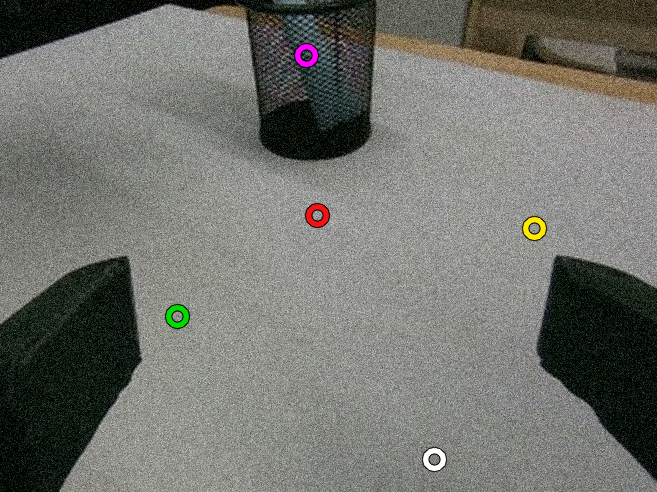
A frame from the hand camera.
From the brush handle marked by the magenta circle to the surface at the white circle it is 216 mm.
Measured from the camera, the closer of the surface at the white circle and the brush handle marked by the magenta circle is the surface at the white circle.
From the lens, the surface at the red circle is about 260 mm away.
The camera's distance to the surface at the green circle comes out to 207 mm.
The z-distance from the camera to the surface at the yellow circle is 248 mm.
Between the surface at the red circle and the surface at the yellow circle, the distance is 119 mm.
